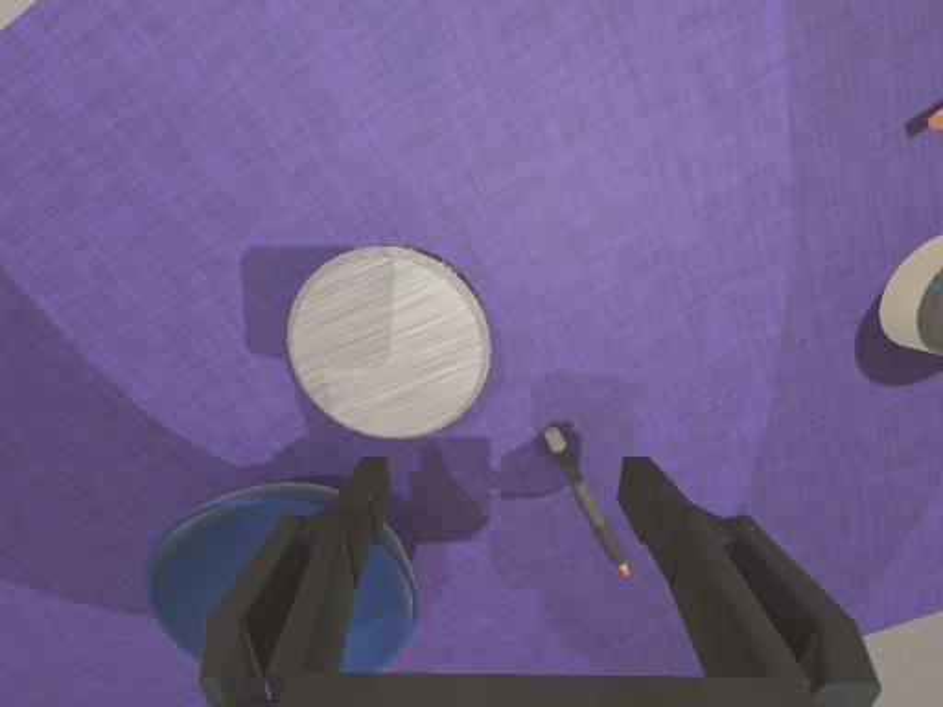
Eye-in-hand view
Looking through the wrist camera, the vertical separation between the gripper's forward line and the bowl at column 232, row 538 is 7.2 cm down.
In this camera frame, the fingers aim at the can once they move up.
Distance from the fingertips to the pen: 8.5 cm.
